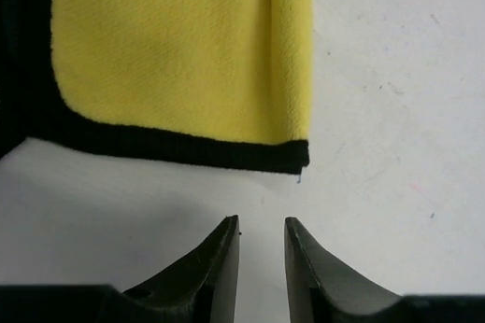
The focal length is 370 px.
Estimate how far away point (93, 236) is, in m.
0.167
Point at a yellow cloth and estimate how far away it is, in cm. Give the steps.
Pixel: (189, 43)
Endpoints: (52, 48), (311, 48)
Span in the image = 311 - 52 = 259 px
Actual span ≈ 11.0 cm
Depth = focal length * actual span / span in the image = 370 * 11.0 / 259 = 15.7 cm
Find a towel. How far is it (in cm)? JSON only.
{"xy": [148, 55], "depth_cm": 14.8}
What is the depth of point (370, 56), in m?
0.227
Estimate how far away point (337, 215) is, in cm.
23.7
